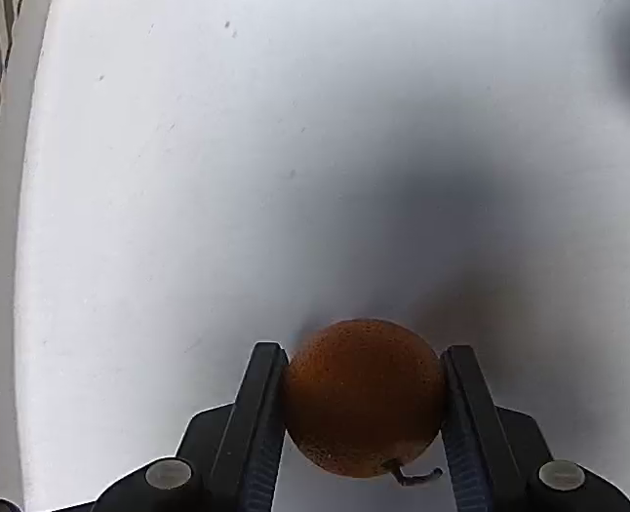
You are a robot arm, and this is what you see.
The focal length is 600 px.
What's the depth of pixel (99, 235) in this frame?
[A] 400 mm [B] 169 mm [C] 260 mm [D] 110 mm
B
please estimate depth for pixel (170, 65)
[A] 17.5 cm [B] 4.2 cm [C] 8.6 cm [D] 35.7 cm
A
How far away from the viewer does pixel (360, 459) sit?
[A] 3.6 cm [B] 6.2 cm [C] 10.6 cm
C
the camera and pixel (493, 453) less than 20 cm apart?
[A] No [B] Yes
B
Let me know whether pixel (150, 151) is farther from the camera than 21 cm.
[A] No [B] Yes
A
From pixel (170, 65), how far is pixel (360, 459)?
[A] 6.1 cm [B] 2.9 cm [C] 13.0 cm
C
